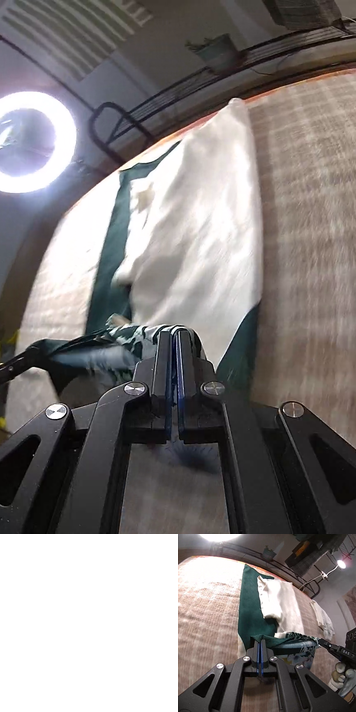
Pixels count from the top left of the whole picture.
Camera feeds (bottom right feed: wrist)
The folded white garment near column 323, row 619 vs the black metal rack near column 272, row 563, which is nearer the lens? folded white garment
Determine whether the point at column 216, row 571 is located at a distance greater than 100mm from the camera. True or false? true
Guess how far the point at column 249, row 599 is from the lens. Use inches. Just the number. 9.0
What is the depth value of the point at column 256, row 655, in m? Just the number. 0.086
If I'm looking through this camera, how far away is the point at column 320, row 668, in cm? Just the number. 27.5
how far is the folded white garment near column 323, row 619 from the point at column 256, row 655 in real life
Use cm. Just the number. 49.6
